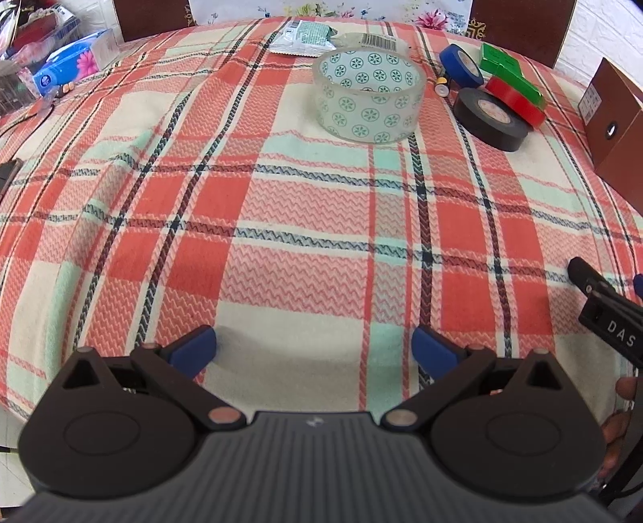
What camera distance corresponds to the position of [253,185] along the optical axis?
0.178m

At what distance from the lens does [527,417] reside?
0.048m

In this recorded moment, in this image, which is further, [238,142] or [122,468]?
[238,142]

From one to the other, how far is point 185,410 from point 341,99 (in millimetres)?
188

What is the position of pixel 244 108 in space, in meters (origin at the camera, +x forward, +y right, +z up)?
(0.223, -0.057, 0.125)

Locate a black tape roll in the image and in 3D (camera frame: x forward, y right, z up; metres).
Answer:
[490, 119], at (0.197, 0.148, 0.116)

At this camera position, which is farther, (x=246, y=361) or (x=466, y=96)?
(x=466, y=96)

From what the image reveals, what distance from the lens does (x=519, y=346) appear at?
130mm

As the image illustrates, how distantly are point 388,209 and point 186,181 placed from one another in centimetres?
13.0

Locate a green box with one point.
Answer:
(508,68)

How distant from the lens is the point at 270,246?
15.7 cm

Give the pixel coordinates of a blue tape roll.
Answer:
[460,64]

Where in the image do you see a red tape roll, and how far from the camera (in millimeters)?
(516, 100), 201 millimeters

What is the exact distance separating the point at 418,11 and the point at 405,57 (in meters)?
0.283

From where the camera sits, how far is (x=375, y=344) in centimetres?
13.3

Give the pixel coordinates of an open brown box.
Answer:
(615, 117)

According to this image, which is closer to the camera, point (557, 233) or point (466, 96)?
point (557, 233)

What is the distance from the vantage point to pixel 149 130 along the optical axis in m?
0.206

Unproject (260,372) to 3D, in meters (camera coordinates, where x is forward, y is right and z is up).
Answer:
(0.127, -0.023, -0.051)

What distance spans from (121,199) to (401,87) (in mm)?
231

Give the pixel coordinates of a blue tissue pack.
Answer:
(76, 60)

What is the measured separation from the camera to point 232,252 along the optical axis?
0.156 meters

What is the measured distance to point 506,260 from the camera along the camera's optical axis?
0.154 m
